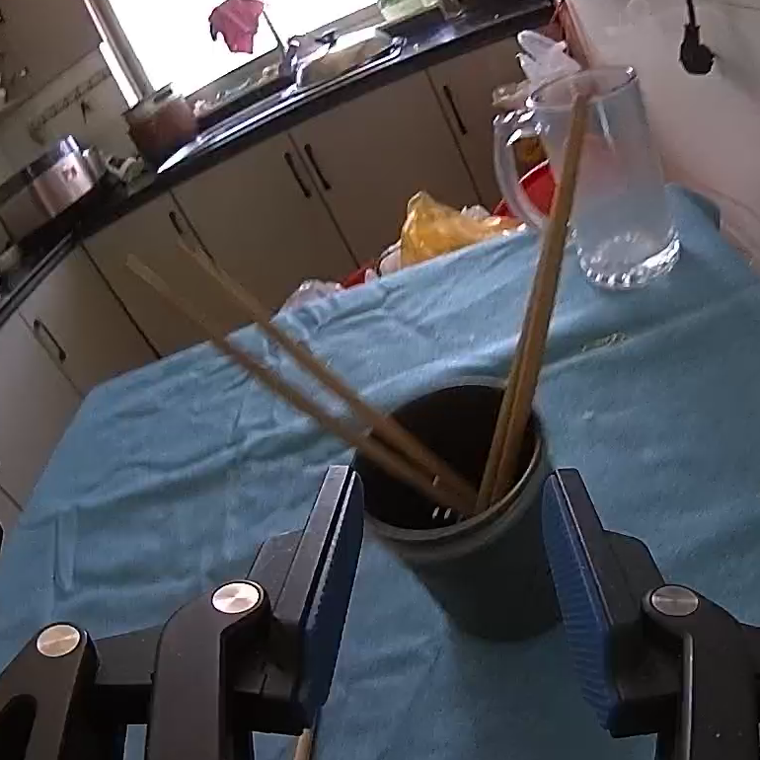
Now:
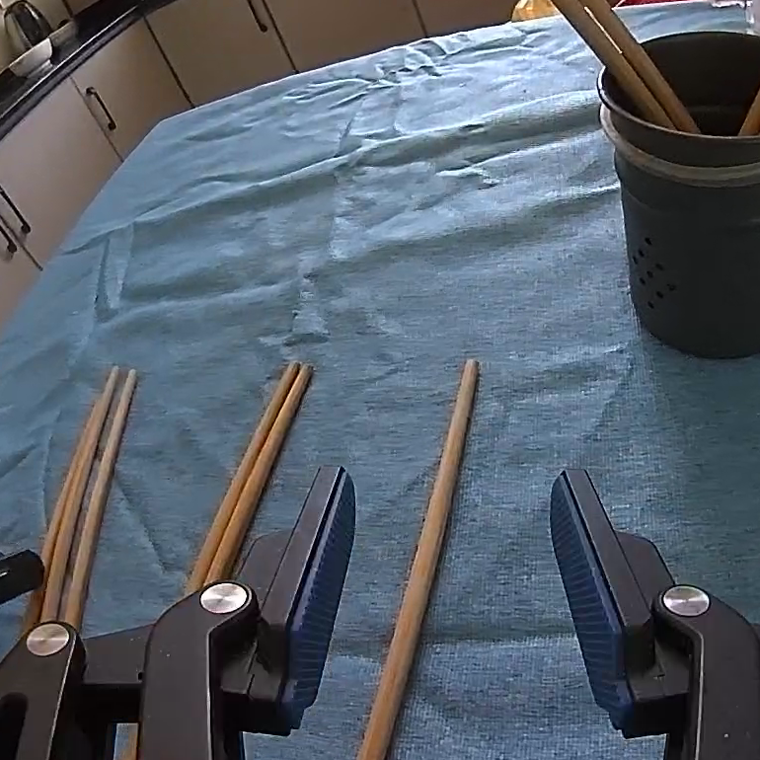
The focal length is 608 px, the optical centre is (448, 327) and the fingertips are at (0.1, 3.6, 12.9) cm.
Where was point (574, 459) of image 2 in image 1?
[393, 730]
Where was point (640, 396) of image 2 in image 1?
[443, 677]
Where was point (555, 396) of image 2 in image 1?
[379, 680]
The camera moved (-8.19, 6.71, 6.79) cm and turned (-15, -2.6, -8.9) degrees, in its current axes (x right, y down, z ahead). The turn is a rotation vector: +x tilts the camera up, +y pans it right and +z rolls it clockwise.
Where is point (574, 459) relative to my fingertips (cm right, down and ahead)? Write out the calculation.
In image 1: (393, 730)
Lens distortion: too large to triangulate
Depth by eye ≈ 20.8 cm
Right of the camera ≈ 4.5 cm
Down from the camera ≈ 4.7 cm
From the fingertips = (right, down, depth) − fingertips = (4.5, 4.7, 20.8) − (0.1, 3.6, 12.9) = (4.4, 1.1, 7.9) cm
Between the fingers? no
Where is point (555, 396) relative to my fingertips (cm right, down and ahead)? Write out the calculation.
In image 1: (379, 680)
Lens distortion: too large to triangulate
Depth by eye ≈ 22.8 cm
Right of the camera = (x − centre x) × depth / focal length = (555 − 448) × 22.8 / 608 = 4.0 cm
Down from the camera = (y − centre y) × depth / focal length = (396 − 327) × 22.8 / 608 = 2.6 cm
From the fingertips = (right, down, depth) − fingertips = (4.0, 2.6, 22.8) − (0.1, 3.6, 12.9) = (3.9, -1.0, 9.9) cm
Between the fingers? no
